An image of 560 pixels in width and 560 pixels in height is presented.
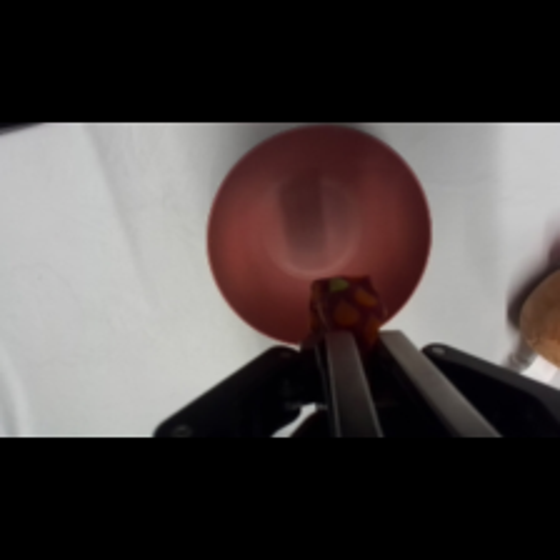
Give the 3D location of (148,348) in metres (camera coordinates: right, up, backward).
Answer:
(-0.145, -0.071, -0.332)

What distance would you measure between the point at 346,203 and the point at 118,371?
0.304 m

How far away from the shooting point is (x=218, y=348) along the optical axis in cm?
32.9

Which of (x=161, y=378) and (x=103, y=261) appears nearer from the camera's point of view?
(x=103, y=261)

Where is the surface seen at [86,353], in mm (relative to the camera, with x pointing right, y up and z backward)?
(-216, -78, -335)

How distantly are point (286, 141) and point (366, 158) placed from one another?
0.206 ft

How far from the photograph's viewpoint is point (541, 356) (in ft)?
0.915

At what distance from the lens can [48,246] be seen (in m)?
0.299

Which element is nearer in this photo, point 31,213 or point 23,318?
point 31,213

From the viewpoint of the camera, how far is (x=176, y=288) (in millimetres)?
310

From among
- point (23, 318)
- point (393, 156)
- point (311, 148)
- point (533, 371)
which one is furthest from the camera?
point (23, 318)

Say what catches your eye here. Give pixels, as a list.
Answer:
- small round red ball (346,301)

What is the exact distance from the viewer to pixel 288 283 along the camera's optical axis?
297mm

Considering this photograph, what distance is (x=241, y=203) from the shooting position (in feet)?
0.847

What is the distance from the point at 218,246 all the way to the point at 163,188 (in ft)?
0.292

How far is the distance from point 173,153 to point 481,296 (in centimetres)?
32.5

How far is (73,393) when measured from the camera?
35.1 centimetres

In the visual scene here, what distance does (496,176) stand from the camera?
0.885ft
